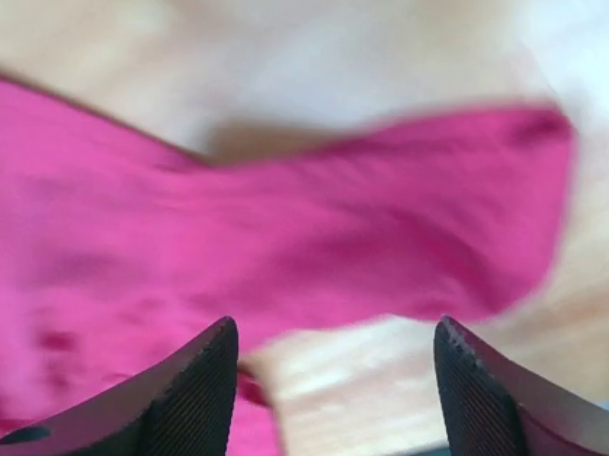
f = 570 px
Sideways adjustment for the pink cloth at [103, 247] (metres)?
Left: 0.134 metres

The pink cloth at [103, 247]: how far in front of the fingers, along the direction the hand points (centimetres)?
12.9 centimetres

